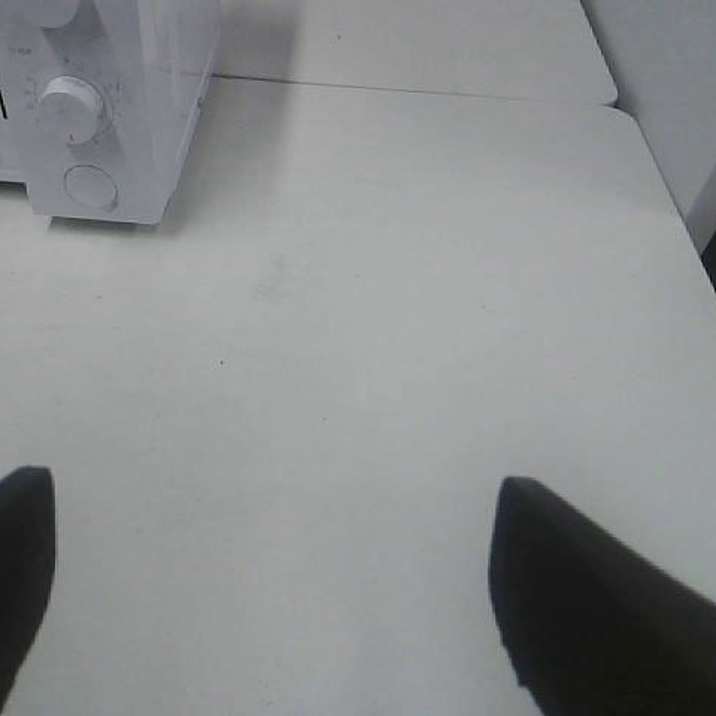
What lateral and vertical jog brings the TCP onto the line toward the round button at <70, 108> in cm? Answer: 11.9 cm to the left and 3.6 cm up
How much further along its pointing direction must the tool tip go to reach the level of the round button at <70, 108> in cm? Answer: 36.9 cm
